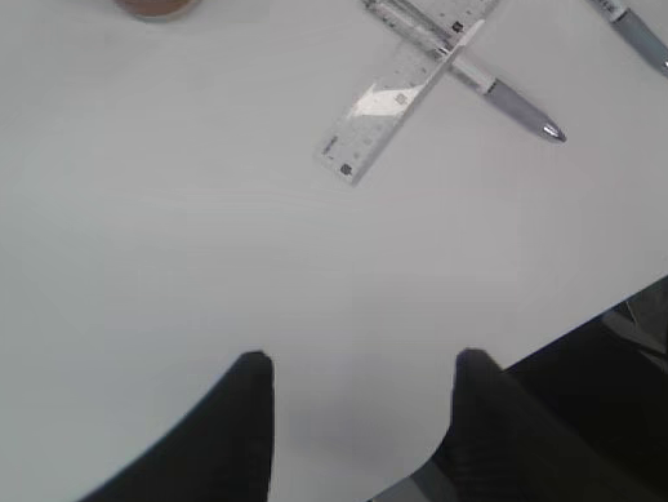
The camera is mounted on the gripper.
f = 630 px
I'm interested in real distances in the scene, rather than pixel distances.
I want to know how far point (335, 340) is from point (486, 76).
=> 17.0cm
Point (365, 203) closer than 20cm to the lens? Return a boolean.
=> false
Is the gap between the camera and point (653, 315) smaller than 290cm? Return a boolean.
=> true
Find the distance between point (615, 76) and the camera.
=> 37.3cm
Guess how far point (486, 76) is from the lens.
=> 35.3cm
